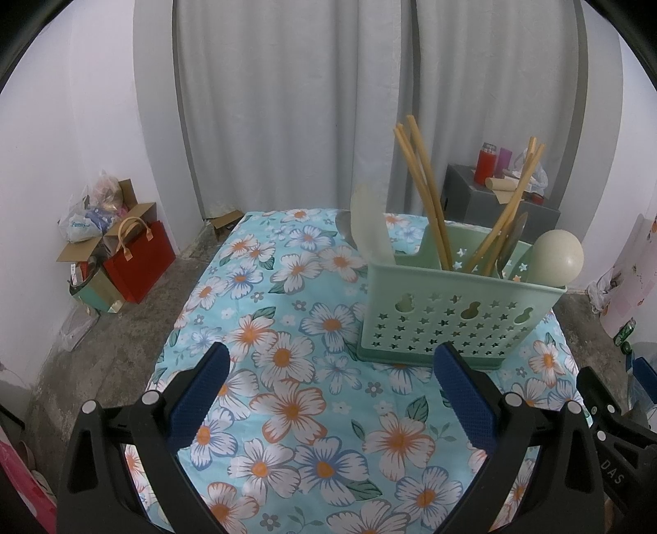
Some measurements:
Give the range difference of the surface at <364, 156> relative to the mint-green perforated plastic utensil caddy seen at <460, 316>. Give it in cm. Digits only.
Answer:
75.7
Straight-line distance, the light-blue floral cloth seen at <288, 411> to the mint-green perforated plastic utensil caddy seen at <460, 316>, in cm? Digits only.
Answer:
17.4
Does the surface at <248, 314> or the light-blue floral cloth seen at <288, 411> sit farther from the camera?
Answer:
surface at <248, 314>
